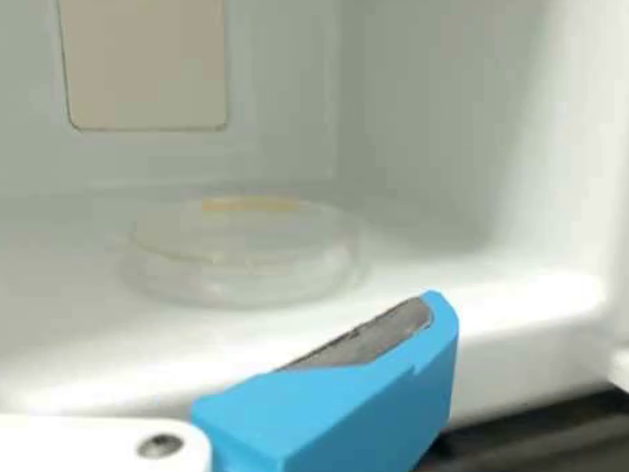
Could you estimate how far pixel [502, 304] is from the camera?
233mm
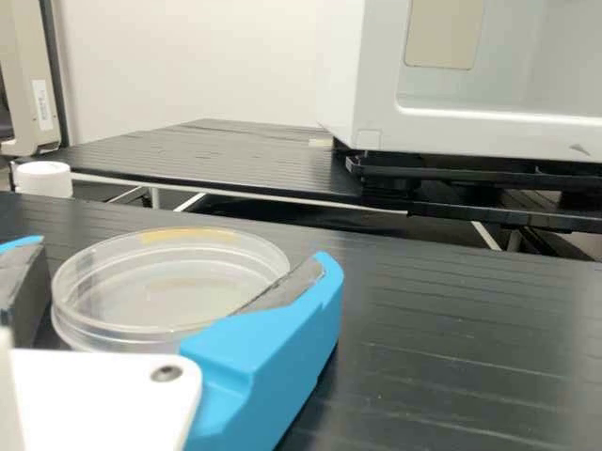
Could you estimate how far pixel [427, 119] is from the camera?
342mm
